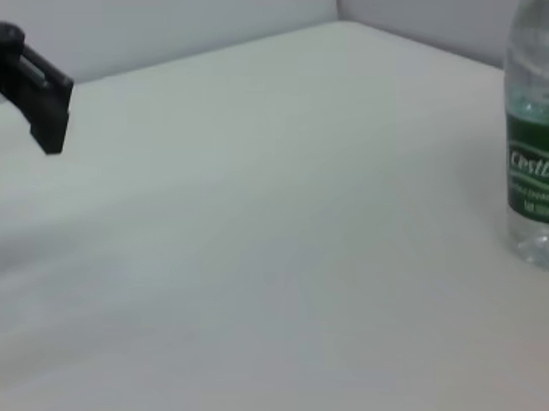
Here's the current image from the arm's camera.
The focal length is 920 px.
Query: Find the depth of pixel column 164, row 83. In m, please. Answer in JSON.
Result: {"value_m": 0.857}
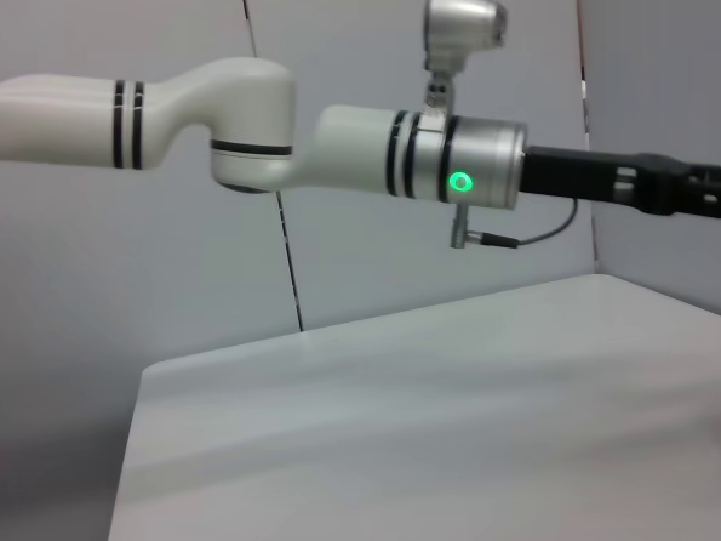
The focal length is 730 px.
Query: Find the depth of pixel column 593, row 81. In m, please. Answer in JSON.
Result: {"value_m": 0.904}
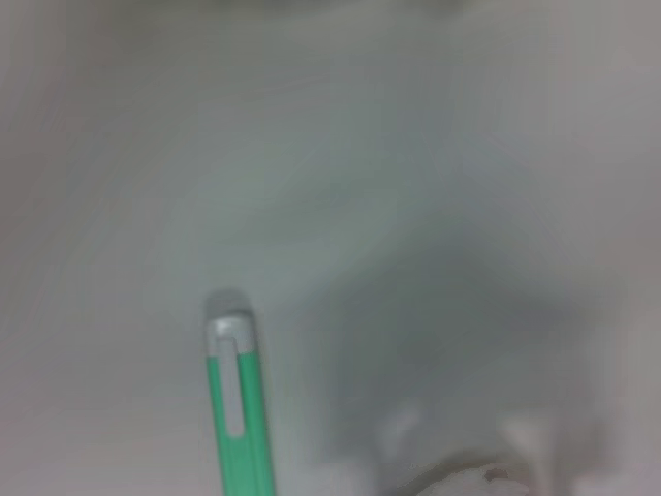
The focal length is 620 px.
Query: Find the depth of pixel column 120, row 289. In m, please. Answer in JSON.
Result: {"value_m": 0.210}
